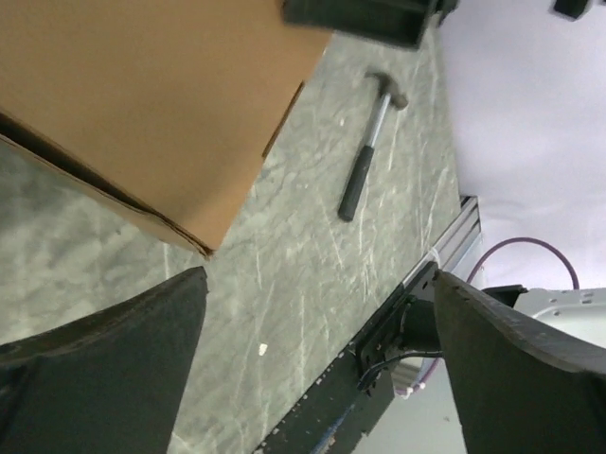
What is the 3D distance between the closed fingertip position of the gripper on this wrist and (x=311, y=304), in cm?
23.3

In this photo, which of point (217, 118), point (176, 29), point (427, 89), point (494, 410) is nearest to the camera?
point (494, 410)

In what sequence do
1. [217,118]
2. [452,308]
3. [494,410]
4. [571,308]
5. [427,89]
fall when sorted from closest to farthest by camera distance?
[494,410] → [452,308] → [217,118] → [571,308] → [427,89]

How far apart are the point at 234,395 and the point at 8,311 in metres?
0.17

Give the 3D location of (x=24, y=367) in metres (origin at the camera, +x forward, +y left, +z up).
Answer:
(0.067, 0.043, -0.022)

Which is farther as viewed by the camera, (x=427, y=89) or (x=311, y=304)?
(x=427, y=89)

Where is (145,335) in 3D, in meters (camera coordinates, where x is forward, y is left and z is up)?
(0.105, 0.039, -0.027)

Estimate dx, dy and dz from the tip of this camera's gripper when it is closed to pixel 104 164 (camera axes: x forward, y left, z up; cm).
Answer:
(2.7, 8.8, 4.5)

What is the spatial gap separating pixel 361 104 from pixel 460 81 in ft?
0.90

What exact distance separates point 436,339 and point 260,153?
322 mm

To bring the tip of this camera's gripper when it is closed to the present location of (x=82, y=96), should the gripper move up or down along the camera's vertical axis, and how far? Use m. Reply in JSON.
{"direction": "up", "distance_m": 0.070}

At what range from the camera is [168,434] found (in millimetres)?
119

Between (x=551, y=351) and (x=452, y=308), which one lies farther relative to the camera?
(x=452, y=308)

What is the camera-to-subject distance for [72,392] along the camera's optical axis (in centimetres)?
7.7

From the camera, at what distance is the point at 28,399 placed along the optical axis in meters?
0.07

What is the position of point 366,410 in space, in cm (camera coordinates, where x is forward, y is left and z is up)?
(45.2, -7.2, -20.6)

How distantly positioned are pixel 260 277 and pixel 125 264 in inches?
4.26

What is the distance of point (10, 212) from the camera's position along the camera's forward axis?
0.21m

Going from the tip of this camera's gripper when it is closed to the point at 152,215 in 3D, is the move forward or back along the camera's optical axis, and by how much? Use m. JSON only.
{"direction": "forward", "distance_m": 0.046}

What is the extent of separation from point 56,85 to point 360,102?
0.989ft

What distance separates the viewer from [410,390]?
0.52 m

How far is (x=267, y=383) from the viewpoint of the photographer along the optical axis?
0.34 m

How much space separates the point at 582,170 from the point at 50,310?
2.058 feet

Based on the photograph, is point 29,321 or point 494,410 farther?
point 29,321

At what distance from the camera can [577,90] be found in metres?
0.51

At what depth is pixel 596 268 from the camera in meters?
0.59

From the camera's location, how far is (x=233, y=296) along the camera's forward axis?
30.9 cm
